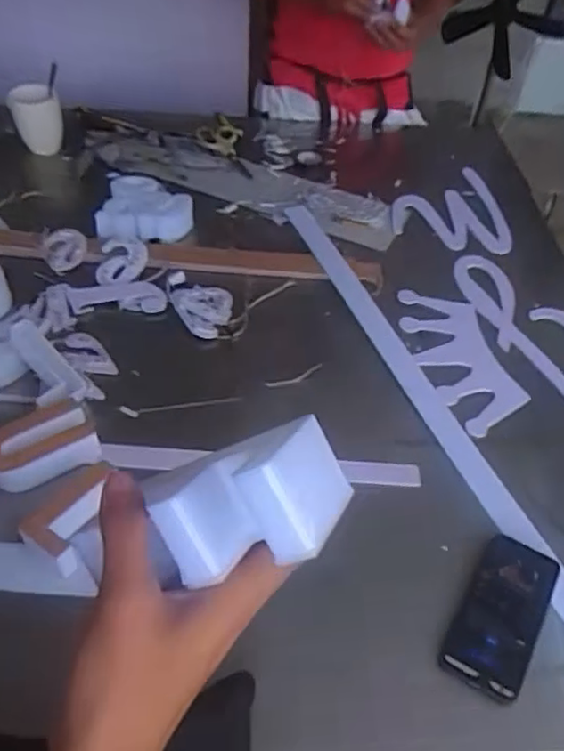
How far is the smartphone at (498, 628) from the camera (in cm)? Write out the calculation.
Edges: (527, 546), (472, 685)
Actual size parallel to the image plane ≈ 15.0 cm
Apparent size = √((527 − 472)² + (685 − 546)²) = 149 px
Focal length ≈ 640 px
Distance = focal length × actual size ÷ apparent size = 640 × 15.0 ÷ 149 = 64.4 cm
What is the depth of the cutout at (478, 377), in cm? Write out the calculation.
Edges: (399, 291), (487, 432)
Actual size parallel to the image plane ≈ 23.6 cm
Apparent size = √((487 − 399)² + (432 − 291)²) = 166 px
Distance = focal length × actual size ÷ apparent size = 640 × 23.6 ÷ 166 = 91.0 cm
